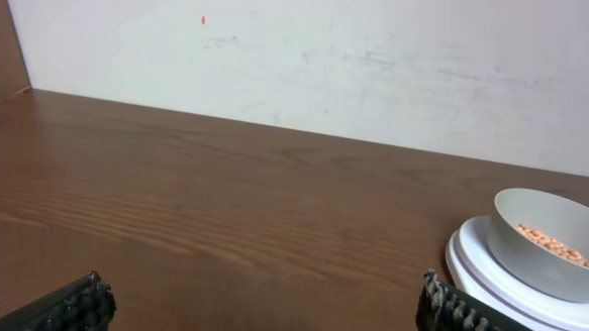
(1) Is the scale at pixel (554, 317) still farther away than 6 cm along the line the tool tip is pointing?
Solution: yes
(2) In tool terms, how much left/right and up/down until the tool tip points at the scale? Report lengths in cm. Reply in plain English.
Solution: 23.6 cm to the right and 14.6 cm down.
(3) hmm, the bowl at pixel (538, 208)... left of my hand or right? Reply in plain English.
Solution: Right, that's it.
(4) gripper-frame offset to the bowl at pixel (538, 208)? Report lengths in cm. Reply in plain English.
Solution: It's 28.2 cm to the right, 10.1 cm down and 22.1 cm forward in the gripper's frame.
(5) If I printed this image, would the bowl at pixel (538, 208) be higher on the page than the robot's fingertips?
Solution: Yes.
